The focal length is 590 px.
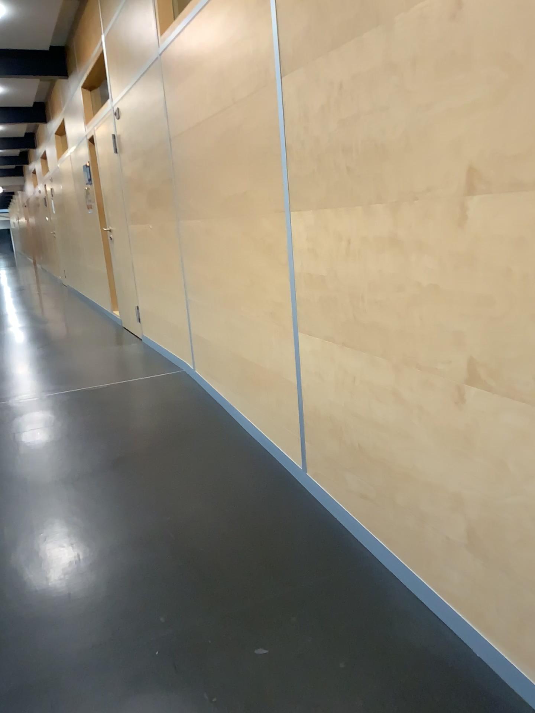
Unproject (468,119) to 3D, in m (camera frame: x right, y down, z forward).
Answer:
(0.49, -0.56, 1.45)

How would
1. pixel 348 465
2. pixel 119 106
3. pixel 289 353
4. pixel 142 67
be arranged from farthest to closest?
pixel 119 106 > pixel 142 67 > pixel 289 353 > pixel 348 465

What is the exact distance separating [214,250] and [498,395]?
216 cm

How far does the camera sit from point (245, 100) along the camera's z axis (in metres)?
2.66

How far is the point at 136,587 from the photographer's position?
206 centimetres

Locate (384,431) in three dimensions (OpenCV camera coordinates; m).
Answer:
(0.41, 0.29, 2.03)

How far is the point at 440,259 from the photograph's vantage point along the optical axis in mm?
1628

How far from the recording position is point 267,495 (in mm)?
2627

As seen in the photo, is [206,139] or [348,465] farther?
[206,139]

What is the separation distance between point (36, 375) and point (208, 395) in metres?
1.44

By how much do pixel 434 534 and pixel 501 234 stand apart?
3.17 feet

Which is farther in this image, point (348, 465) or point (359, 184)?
point (348, 465)

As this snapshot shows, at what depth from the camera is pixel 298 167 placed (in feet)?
7.53

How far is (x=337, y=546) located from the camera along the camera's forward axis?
88.9 inches

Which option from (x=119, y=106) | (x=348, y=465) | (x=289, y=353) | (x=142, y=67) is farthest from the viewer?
(x=119, y=106)

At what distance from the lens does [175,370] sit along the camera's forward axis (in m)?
4.47

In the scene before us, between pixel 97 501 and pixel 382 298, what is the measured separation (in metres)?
1.57

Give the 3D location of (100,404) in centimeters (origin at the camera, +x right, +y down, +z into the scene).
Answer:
(-106, 35, 379)

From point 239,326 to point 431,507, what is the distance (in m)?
1.60

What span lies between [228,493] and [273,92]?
172 centimetres

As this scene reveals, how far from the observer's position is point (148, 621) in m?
1.90

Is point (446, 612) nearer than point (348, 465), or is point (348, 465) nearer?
point (446, 612)

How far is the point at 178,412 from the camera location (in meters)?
3.59
